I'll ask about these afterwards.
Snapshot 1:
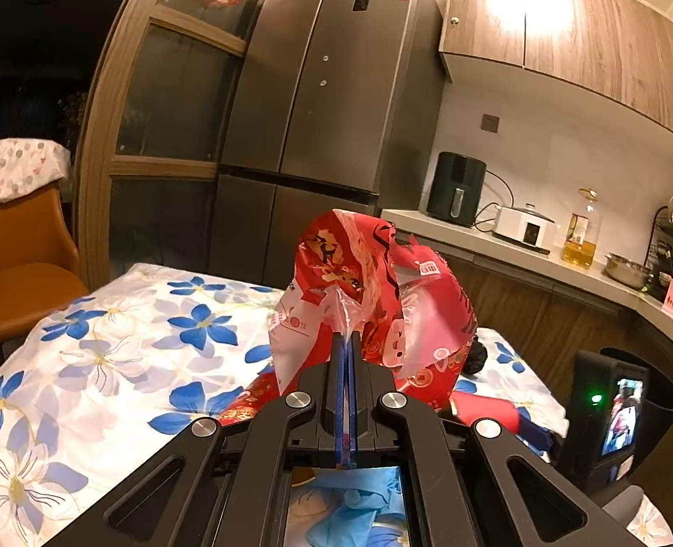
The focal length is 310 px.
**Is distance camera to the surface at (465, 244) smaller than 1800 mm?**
Yes

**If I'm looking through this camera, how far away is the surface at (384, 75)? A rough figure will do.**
~776 mm

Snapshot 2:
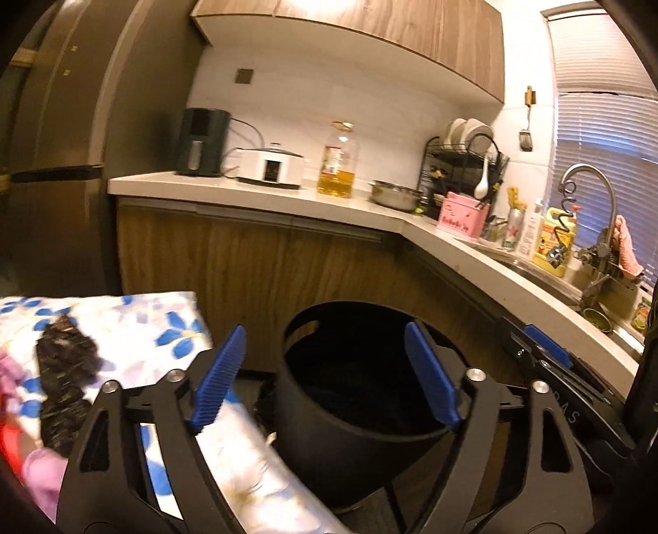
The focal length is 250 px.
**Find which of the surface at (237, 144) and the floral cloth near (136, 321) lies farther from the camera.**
The surface at (237, 144)

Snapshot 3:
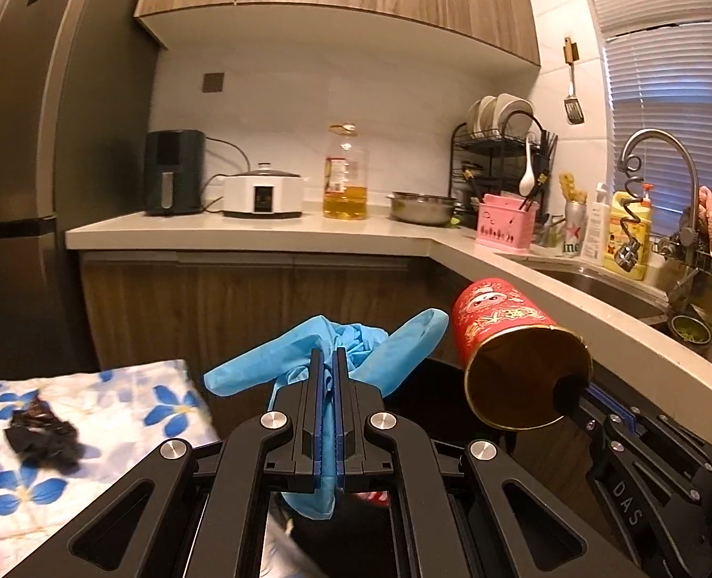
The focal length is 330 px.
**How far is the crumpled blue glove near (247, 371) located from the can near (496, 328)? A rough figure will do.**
~108 mm

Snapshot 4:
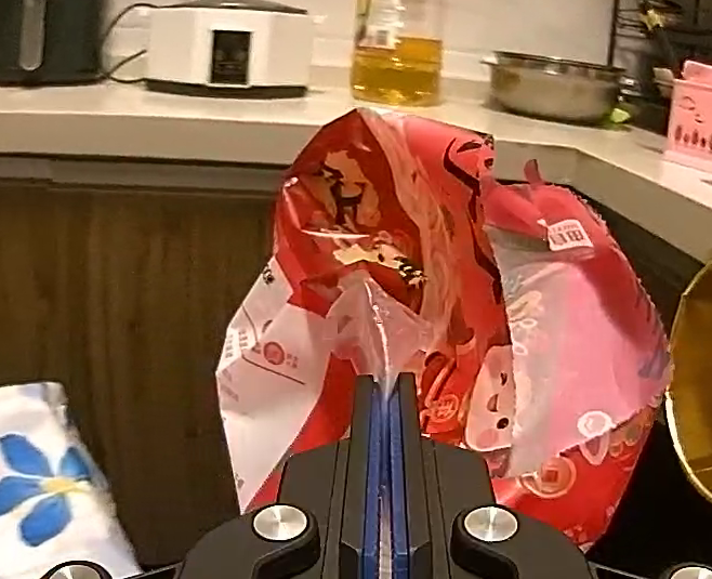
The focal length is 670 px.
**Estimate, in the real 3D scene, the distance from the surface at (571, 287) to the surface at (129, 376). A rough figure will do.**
~767 mm

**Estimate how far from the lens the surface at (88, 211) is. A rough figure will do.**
~738 mm

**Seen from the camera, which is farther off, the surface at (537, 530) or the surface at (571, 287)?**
The surface at (571, 287)

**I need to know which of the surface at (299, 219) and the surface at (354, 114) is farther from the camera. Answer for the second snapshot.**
The surface at (354, 114)

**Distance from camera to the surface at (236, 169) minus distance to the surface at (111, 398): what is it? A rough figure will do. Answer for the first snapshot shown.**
~926 mm

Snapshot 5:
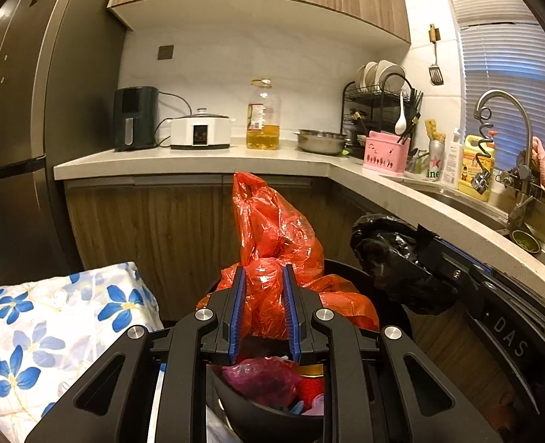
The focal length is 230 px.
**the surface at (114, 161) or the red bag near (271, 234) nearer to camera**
The red bag near (271, 234)

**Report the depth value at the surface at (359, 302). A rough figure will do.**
~116 mm

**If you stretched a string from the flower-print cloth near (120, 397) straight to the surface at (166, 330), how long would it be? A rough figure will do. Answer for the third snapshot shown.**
~453 mm

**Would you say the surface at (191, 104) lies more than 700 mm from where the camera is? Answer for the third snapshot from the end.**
Yes

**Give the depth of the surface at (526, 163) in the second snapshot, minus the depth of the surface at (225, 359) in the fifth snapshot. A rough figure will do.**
710 mm

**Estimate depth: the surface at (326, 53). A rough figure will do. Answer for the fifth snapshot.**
~1027 mm

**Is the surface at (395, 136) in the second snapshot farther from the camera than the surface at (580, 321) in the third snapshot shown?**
Yes

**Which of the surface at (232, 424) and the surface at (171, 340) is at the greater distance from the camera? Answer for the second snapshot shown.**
The surface at (171, 340)

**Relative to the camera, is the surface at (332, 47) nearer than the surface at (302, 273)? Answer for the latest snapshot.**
No

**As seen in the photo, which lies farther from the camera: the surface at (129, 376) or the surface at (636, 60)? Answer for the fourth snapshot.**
The surface at (636, 60)

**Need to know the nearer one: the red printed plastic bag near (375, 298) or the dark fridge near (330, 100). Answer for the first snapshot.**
The red printed plastic bag

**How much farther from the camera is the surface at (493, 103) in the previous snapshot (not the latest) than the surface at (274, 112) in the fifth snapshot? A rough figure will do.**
309 mm

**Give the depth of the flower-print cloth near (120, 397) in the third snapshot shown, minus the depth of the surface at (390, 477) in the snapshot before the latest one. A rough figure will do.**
225 mm

